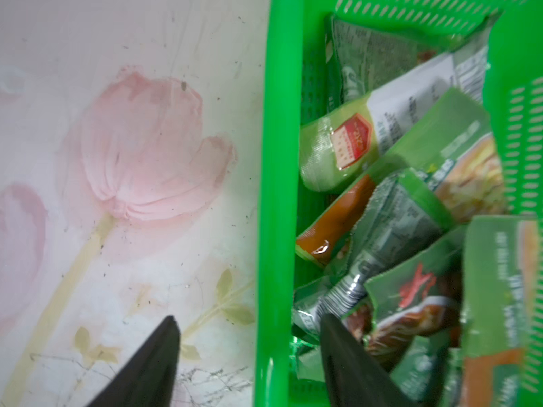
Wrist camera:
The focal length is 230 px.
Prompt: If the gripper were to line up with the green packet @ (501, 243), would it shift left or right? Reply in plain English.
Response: Compared with the jaws, the green packet @ (501, 243) is off to the right.

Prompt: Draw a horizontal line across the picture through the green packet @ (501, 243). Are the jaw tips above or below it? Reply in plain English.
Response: The jaw tips appear below the green packet @ (501, 243) in the picture.

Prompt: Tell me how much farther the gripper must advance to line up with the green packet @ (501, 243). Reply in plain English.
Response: Ignoring sideways offset, the green packet @ (501, 243) is ahead of the fingertips along the approach axis by 3.5 centimeters.

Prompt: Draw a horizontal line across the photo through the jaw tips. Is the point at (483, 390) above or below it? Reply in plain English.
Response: In the photo, the point at (483, 390) is below the jaw tips.

